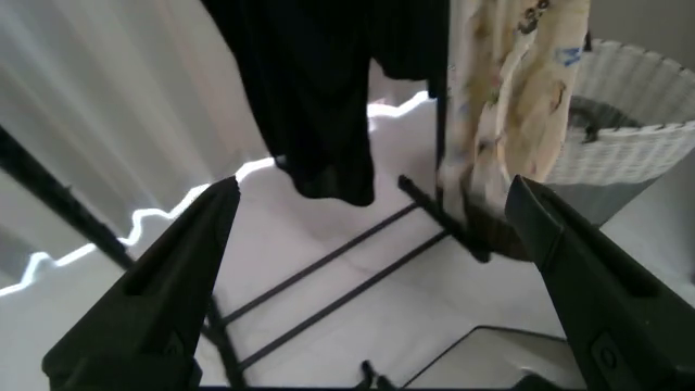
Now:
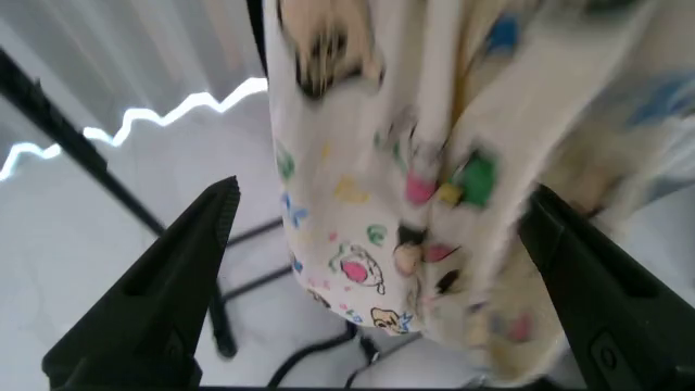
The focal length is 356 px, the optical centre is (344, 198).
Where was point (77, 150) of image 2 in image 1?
[102, 240]
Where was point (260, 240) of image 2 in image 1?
[272, 307]
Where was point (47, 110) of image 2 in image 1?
[77, 210]
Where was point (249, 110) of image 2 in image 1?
[248, 187]
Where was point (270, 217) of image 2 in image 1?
[280, 283]
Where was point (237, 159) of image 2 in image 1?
[242, 233]
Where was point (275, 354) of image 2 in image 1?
out of view
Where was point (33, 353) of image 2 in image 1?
out of view
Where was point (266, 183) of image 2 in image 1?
[271, 251]
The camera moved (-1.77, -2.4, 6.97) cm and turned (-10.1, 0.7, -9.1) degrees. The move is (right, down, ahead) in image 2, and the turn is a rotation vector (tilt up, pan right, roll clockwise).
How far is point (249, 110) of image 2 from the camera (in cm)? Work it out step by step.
In image 1: (248, 187)
Lens distortion: small
Without the rotation = (248, 187) rotated by (10.1, -0.7, 9.1) degrees = (249, 107)
Parallax in y = 107 - 110 = -3 px, too small to triangulate
Depth by eye ≈ 111.3 cm
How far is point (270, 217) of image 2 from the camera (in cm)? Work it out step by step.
In image 1: (280, 283)
Lens distortion: small
Without the rotation = (280, 283) rotated by (10.1, -0.7, 9.1) degrees = (270, 208)
Parallax in y = 208 - 217 = -9 px, too small to triangulate
Depth by eye ≈ 102.9 cm
